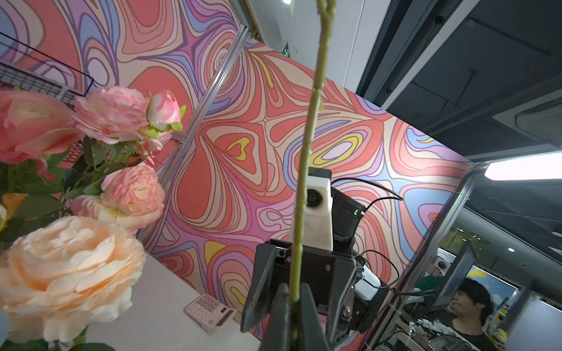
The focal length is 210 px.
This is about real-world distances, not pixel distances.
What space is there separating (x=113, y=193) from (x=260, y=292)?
6.50 inches

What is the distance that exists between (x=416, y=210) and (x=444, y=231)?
11.2 cm

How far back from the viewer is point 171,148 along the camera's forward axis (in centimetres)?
89.5

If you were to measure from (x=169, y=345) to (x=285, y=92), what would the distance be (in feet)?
2.841

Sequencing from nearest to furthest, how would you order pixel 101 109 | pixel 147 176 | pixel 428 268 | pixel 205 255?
pixel 101 109, pixel 147 176, pixel 428 268, pixel 205 255

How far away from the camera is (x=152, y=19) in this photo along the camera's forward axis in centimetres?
60.9

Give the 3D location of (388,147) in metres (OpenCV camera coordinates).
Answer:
(0.409, -0.100, 0.783)

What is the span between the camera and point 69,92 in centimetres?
49.4

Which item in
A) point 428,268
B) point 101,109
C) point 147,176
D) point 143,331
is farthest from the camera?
point 428,268

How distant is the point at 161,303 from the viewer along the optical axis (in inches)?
27.61

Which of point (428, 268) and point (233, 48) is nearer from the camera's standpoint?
point (428, 268)

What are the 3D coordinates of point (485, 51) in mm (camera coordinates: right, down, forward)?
(2402, -1361, 2375)

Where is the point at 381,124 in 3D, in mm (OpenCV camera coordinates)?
(382, -182, 789)

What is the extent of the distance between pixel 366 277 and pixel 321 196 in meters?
0.345

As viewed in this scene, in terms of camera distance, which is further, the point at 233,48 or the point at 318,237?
the point at 233,48

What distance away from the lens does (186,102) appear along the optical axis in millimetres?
848

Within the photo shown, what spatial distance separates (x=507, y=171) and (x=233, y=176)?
2.928 feet

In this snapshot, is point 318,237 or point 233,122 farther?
point 233,122

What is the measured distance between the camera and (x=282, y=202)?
2.769ft

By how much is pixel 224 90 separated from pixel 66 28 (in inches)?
19.51

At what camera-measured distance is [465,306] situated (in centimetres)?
109.7

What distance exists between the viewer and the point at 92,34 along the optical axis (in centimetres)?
51.3

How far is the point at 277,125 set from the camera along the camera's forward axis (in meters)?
0.862
